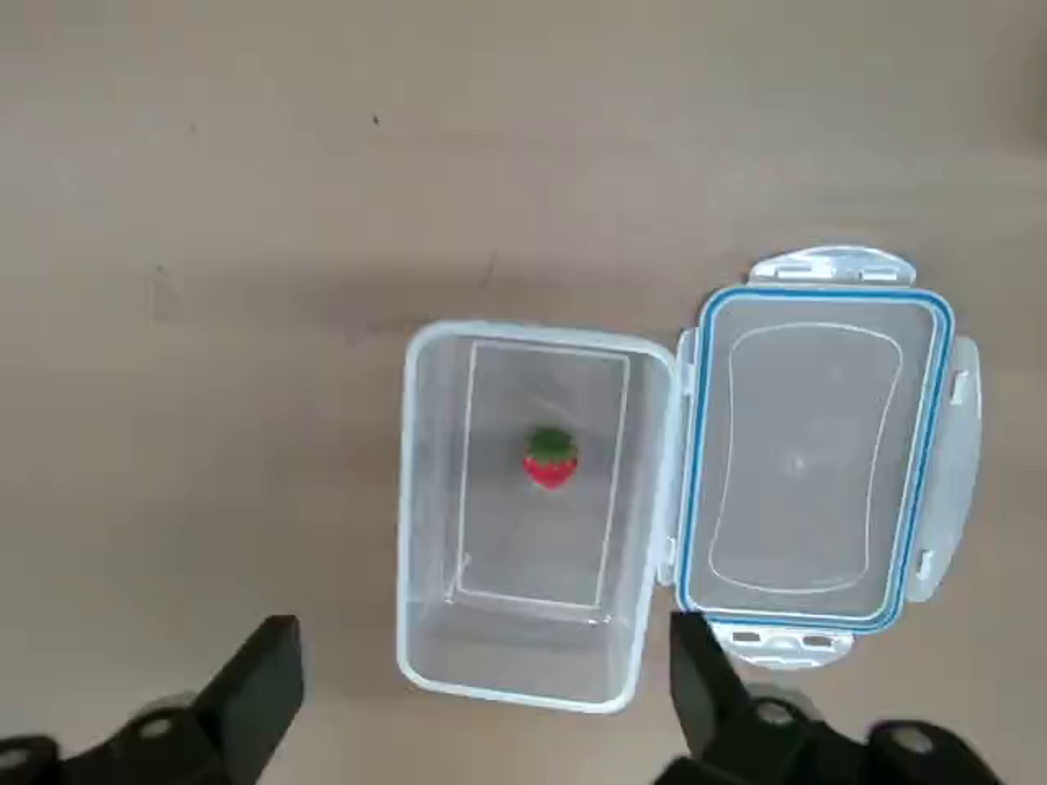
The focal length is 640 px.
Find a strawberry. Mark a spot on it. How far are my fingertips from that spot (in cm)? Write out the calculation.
Where the fingertips would meet: pixel (490, 617), depth: about 15.6 cm
Strawberry: pixel (550, 462), depth: about 34.8 cm
Ahead = object depth - fingertip depth = 34.8 - 15.6 = 19.2 cm
Right of the fingertips: about 2.2 cm
Down from the fingertips: about -1.8 cm
Total distance = sqrt(ahead^2 + right^2 + down^2) = sqrt(19.2^2 + 2.2^2 + (-1.8)^2) = 19.4 cm
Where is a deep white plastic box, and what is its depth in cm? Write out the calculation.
Position in the image: (779, 470)
Opposite edges: (399, 542), (978, 427)
Size in pixels = sqrt((978 - 399)^2 + (542 - 427)^2) = 590 px
Real size: about 31.2 cm
Distance = focal length * real size / size in pixels = 640 * 31.2 / 590 = 33.8 cm
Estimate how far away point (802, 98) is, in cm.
31.0
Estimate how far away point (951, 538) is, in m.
0.354
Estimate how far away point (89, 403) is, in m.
0.393
